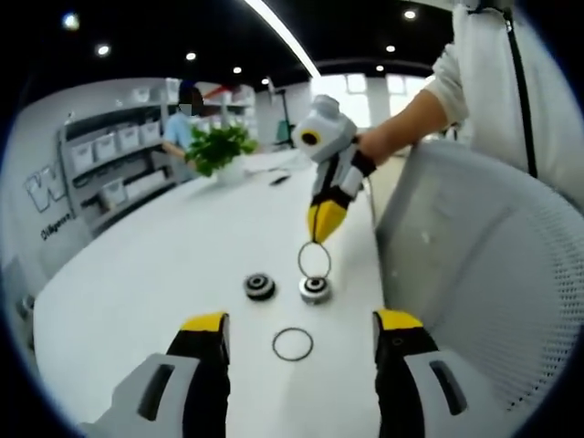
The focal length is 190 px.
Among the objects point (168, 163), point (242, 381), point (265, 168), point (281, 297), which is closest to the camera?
point (242, 381)

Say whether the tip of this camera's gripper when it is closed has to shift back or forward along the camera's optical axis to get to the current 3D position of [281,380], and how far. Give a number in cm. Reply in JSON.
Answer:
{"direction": "forward", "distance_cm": 2.9}

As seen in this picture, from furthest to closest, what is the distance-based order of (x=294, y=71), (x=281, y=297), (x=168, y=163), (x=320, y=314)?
(x=294, y=71)
(x=168, y=163)
(x=281, y=297)
(x=320, y=314)

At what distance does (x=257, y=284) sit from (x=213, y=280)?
0.10m

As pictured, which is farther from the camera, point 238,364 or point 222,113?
point 222,113

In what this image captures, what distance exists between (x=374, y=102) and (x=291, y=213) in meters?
5.40

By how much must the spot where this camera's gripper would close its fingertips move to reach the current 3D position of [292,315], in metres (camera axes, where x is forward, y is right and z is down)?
(0.104, -0.009, 0.053)

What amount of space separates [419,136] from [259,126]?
561.1cm

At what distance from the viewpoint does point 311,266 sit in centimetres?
29.8

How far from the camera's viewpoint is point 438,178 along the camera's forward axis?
22.8 centimetres

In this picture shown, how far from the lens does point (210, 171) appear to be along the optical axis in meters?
0.81

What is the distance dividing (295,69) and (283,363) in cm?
608.5

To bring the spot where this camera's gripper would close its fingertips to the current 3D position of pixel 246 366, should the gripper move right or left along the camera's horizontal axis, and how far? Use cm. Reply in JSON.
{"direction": "left", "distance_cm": 5.7}

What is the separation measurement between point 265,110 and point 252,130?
97.5 centimetres

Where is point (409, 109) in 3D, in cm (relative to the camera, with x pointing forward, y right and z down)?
(25.5, 19.8, -20.3)

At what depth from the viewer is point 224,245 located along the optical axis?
38.7 centimetres

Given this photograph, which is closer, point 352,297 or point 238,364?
point 238,364

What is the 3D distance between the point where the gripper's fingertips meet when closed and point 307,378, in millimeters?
95

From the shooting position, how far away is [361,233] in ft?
1.20

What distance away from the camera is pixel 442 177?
0.22 meters

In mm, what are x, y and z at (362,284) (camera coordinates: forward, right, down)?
(249, 91, 83)

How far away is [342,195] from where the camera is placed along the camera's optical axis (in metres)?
0.22

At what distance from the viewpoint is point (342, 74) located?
4.09 meters

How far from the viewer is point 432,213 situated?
22.9 centimetres

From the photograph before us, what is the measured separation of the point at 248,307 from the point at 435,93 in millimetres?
472

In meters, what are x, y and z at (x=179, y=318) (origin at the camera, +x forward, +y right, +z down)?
(0.218, -0.170, 0.135)

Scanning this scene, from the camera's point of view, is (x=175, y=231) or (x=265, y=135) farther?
(x=265, y=135)
